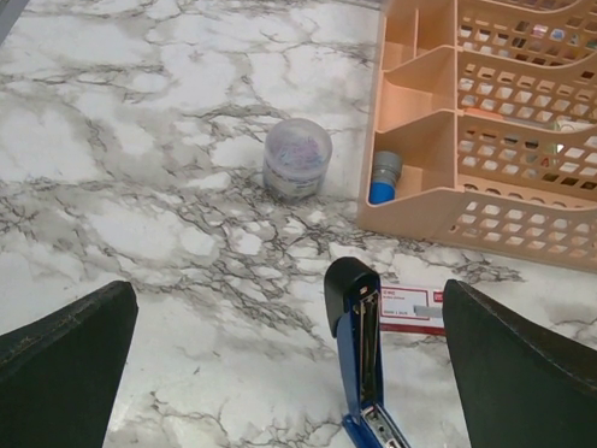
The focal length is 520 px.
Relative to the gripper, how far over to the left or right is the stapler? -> right by 3.0 centimetres
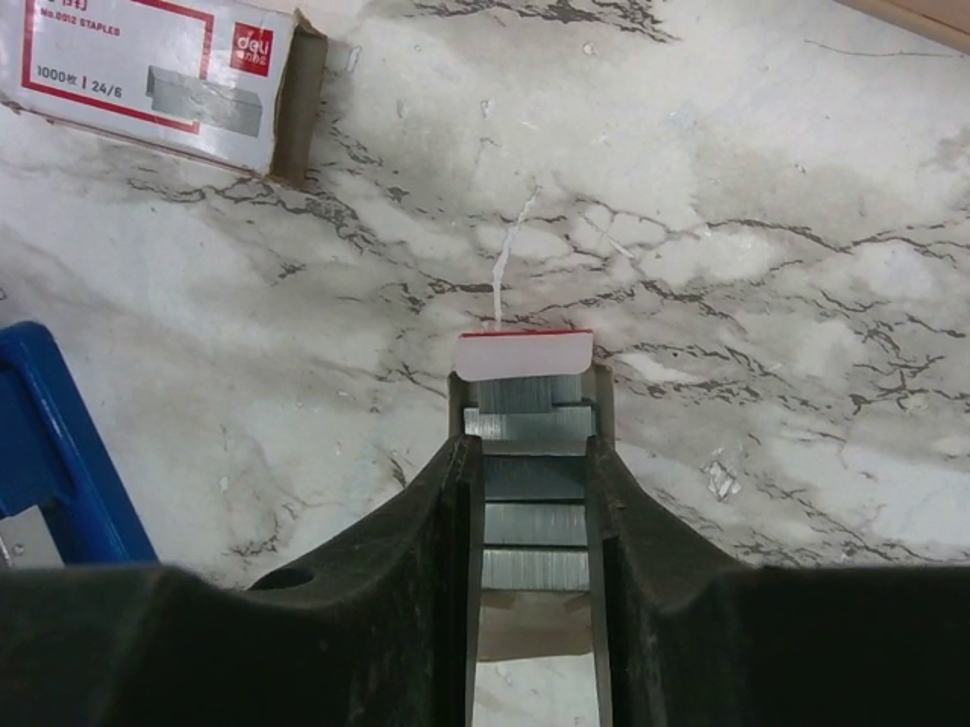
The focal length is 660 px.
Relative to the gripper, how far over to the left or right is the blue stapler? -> left by 13.5 centimetres
